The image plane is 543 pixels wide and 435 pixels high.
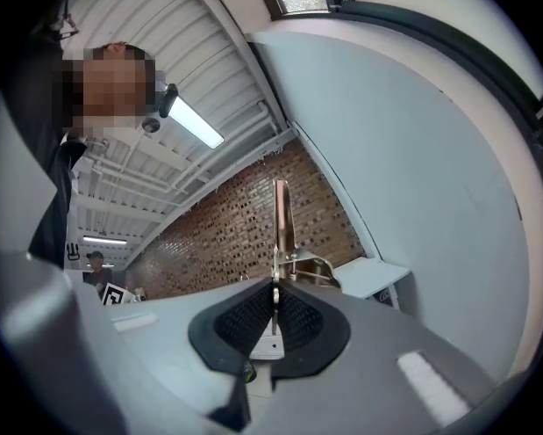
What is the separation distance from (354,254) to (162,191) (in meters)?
2.902

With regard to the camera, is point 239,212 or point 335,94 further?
point 239,212

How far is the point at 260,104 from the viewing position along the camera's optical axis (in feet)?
4.637

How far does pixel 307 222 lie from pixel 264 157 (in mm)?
1128

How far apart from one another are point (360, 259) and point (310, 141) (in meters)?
1.230

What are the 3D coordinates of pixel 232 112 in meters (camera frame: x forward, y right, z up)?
(1.449, -0.526, 1.397)

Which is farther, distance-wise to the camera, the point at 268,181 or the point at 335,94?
the point at 268,181

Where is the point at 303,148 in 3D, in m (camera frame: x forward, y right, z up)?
(1.625, 0.421, 0.931)

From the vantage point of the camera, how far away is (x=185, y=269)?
6.952 ft

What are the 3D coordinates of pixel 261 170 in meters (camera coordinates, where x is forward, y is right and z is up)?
(1.812, -0.139, 0.672)

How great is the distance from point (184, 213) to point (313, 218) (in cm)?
236.9

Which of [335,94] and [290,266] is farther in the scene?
[335,94]

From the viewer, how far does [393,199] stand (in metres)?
0.435

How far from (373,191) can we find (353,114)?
0.391m

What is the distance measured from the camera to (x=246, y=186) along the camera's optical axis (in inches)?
73.06

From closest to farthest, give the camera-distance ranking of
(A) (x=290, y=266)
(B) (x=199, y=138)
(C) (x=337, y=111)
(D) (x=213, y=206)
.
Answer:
(A) (x=290, y=266)
(C) (x=337, y=111)
(B) (x=199, y=138)
(D) (x=213, y=206)

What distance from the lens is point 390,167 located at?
1.198ft

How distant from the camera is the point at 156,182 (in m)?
1.803

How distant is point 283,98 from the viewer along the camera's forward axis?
45.65 inches

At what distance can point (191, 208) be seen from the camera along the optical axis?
7.508 ft

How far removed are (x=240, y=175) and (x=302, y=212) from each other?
1.104m

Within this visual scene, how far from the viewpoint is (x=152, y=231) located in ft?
9.638

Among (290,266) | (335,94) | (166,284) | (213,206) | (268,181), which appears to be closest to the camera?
(290,266)
